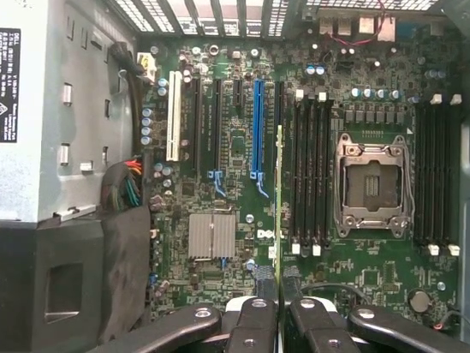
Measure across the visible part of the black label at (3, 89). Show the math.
True size ≈ 6.4 cm
Opposite edges: (3, 28), (3, 142)
Apparent size = 142 - 28 = 114 px
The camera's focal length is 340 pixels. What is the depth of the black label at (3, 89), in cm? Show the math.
Depth = focal length · true size / apparent size = 340 · 6.4 / 114 = 19.1 cm
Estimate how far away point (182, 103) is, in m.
0.334
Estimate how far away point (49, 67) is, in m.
0.194
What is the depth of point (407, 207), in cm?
33.7
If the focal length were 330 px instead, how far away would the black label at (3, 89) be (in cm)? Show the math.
Depth = focal length · true size / apparent size = 330 · 6.4 / 114 = 18.5 cm
